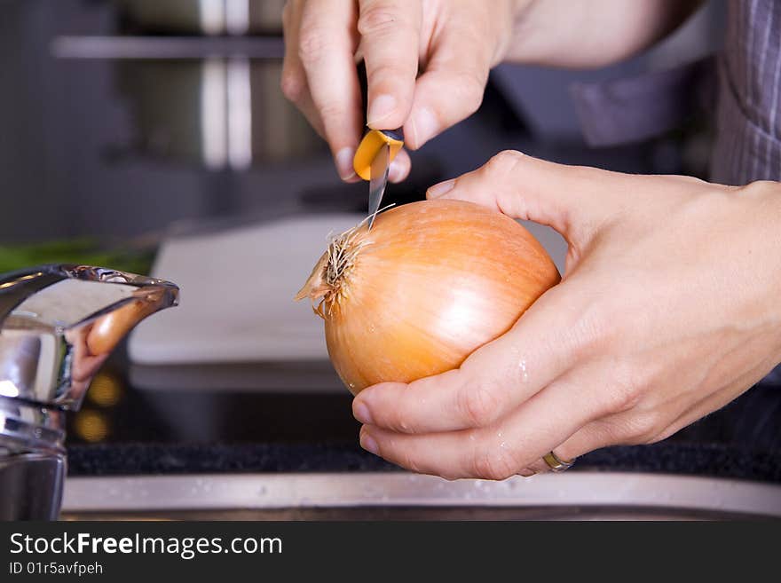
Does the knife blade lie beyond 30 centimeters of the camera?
yes

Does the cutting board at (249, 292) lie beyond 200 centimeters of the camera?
no

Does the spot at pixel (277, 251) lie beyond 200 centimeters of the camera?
no

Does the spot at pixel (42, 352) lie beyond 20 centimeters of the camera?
yes

